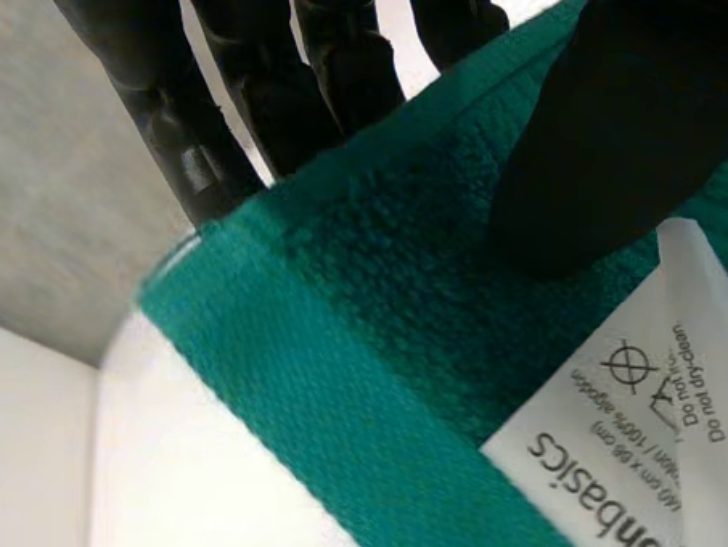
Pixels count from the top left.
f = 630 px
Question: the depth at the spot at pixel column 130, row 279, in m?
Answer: around 0.657 metres

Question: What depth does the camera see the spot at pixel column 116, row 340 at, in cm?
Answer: around 66.2 centimetres

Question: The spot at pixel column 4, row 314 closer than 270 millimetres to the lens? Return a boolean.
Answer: false

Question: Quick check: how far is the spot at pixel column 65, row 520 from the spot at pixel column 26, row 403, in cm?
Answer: around 13.1 centimetres

